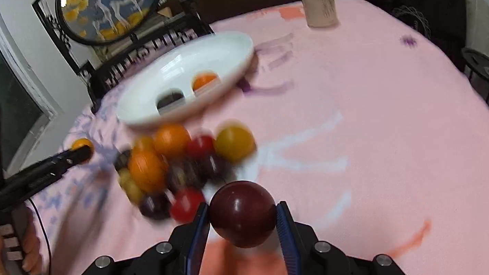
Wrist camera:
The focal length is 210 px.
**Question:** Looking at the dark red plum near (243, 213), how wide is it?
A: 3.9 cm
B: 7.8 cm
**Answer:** A

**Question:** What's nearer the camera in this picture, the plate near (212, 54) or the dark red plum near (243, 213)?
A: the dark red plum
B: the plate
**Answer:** A

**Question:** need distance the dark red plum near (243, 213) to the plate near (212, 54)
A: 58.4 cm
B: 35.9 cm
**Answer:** B

